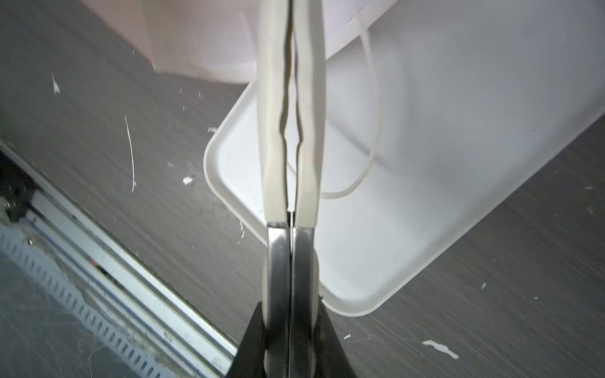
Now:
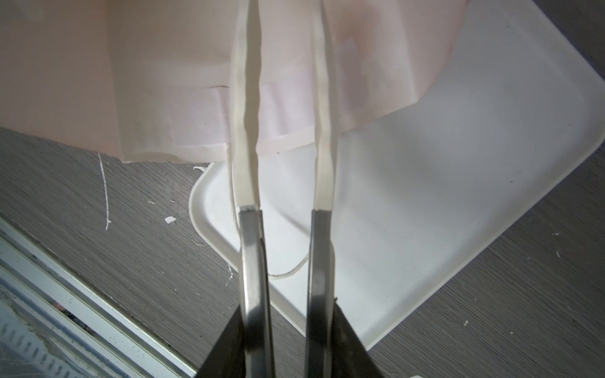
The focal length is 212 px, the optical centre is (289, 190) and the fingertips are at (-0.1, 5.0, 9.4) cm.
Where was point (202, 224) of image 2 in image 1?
[216, 183]
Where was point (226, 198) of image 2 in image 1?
[240, 157]
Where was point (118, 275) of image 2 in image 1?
[142, 233]
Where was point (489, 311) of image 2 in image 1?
[510, 273]
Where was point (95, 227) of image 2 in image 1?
[122, 189]
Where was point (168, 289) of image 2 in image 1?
[186, 248]
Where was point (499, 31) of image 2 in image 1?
out of view
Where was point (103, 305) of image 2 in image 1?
[130, 261]
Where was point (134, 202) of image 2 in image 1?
[156, 165]
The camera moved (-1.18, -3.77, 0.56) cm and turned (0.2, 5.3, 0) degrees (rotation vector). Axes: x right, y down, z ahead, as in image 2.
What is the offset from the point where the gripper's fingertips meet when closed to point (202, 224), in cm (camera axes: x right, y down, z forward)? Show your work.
In image 1: (216, 183)
Lens distortion: small, but non-square pixels can throw off triangulation
Estimated depth: about 20.6 cm
Right of the camera: about -8.4 cm
Down from the camera: about 3.0 cm
From the fingertips = (right, down, depth) - fingertips = (-8.4, 3.0, 20.6) - (-0.1, 5.0, 9.4) = (-8.3, -2.0, 11.2) cm
Between the fingers? no
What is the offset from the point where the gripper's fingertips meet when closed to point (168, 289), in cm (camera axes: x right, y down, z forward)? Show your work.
In image 1: (186, 248)
Lens distortion: small
With the camera's turn undone = (186, 248) rotated by (-0.2, -5.3, 0) degrees = (160, 252)
Shift in y = 252 - 289 = -37 px
Pixels from centre = 252 - 190 = 62 px
Depth = (focal length * move down - pixels from centre * move ahead) / shift = (212 * (-3.77) - 62 * 0.56) / (-37) = (-799.24 - 34.72) / (-37) = -833.96 / (-37) = 22.5 cm
Right of the camera: about -12.8 cm
Down from the camera: about 9.8 cm
From the fingertips = (right, down, depth) - fingertips = (-12.8, 9.8, 22.5) - (-0.1, 5.0, 9.4) = (-12.7, 4.8, 13.1) cm
Between the fingers? no
